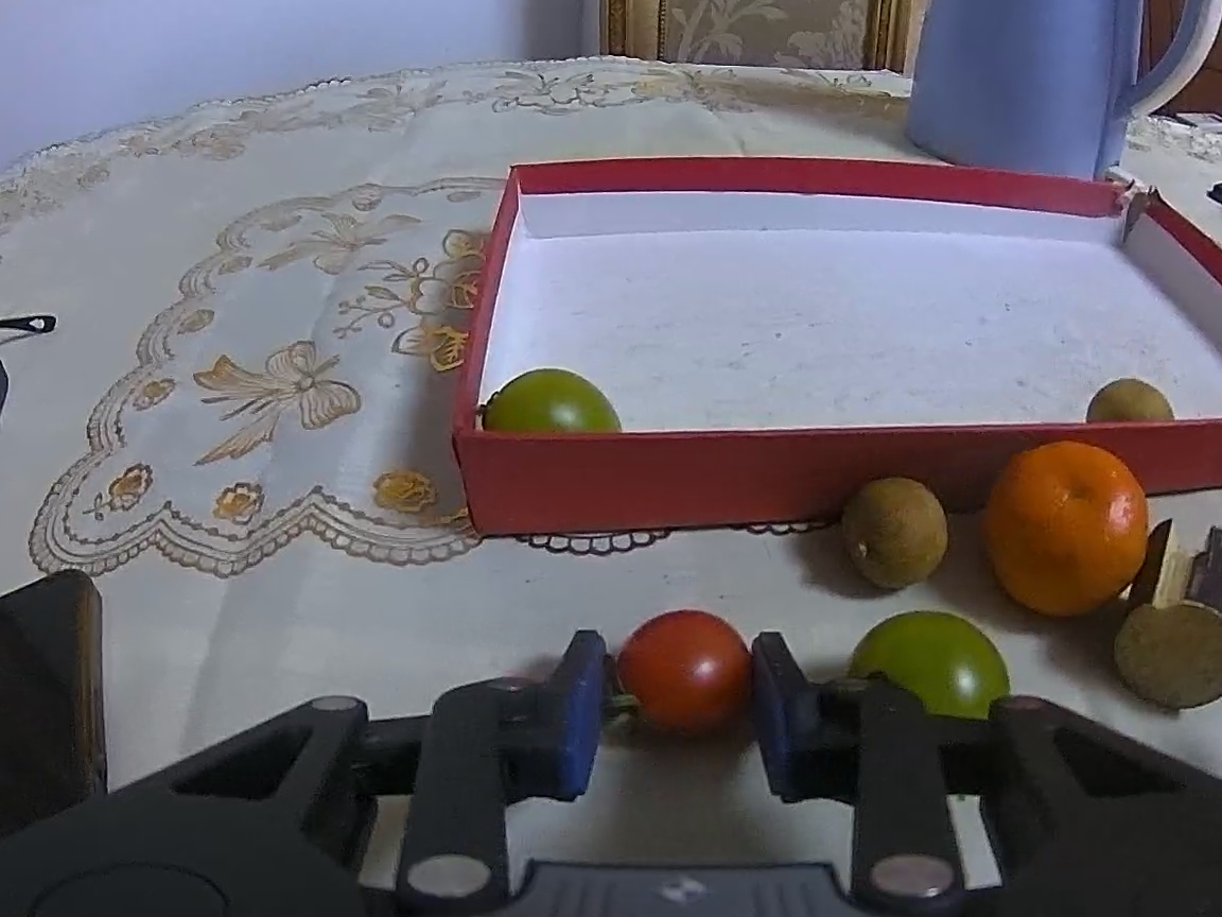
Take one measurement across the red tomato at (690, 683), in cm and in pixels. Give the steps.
Physical size ≈ 2.4 cm
Endpoints: (665, 612), (707, 731)
Size in pixels = √((707 − 665)² + (731 − 612)²) = 126 px
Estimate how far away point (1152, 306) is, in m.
0.315
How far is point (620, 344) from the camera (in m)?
0.270
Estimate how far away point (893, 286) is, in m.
0.309
